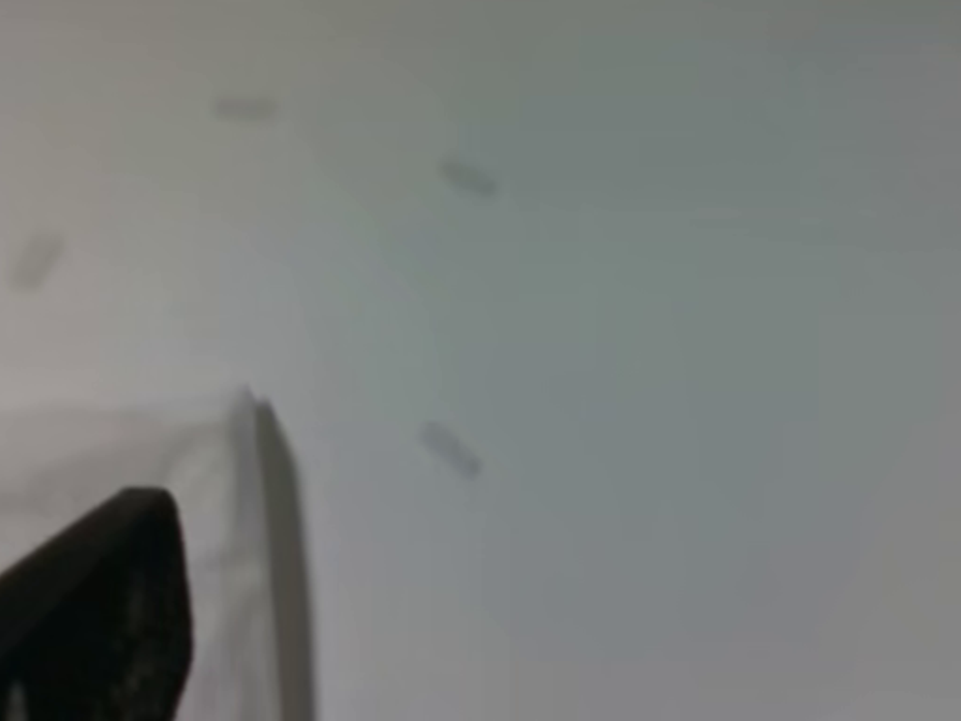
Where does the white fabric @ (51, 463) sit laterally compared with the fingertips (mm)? 197 to the left
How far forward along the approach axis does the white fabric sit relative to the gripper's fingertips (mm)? 265
